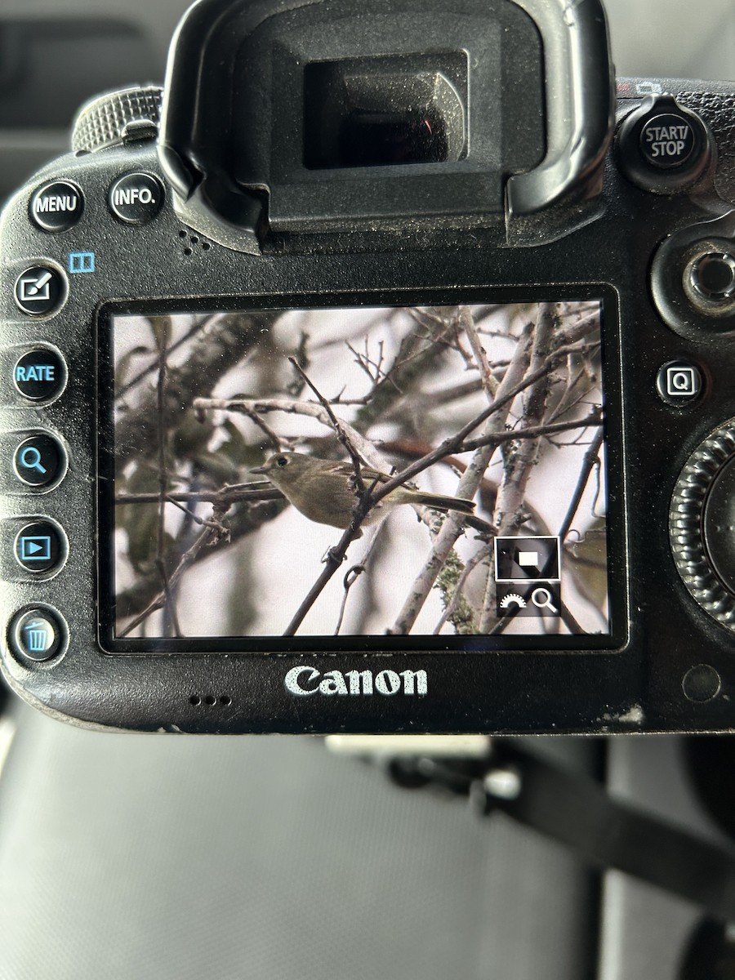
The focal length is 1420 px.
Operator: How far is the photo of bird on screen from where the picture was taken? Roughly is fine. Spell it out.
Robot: Eighteen centimetres
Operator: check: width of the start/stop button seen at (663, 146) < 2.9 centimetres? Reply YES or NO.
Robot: YES
